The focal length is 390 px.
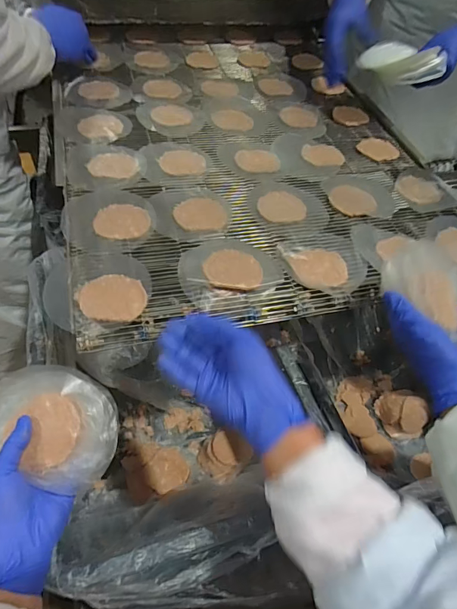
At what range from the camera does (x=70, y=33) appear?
712 mm

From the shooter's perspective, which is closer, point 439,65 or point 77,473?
point 77,473

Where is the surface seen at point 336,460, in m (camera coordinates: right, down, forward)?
(0.088, 0.126, 0.313)

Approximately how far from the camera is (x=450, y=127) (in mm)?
1015

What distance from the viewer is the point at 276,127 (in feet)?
2.404

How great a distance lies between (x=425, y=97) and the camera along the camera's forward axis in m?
0.964

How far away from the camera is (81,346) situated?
1.400ft

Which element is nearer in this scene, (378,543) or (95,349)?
(378,543)

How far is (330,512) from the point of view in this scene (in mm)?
289

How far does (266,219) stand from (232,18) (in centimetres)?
63.3

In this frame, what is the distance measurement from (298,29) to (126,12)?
1.459 feet

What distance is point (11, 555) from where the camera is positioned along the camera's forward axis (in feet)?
1.031

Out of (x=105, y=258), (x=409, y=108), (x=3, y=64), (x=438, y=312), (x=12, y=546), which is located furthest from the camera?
(x=409, y=108)

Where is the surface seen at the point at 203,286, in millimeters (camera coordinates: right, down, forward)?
(-31, -21, 478)

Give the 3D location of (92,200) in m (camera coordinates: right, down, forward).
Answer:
(-0.194, -0.147, 0.559)

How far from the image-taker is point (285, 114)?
0.754 metres

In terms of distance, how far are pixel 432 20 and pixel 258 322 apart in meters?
0.798

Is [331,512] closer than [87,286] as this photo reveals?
Yes

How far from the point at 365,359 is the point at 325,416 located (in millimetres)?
391

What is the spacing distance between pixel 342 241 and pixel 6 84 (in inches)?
21.51

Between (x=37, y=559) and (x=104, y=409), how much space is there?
0.444ft

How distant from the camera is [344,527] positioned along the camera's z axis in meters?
0.284

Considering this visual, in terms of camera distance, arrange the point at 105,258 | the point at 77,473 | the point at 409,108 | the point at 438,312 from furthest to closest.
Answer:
the point at 409,108, the point at 105,258, the point at 438,312, the point at 77,473
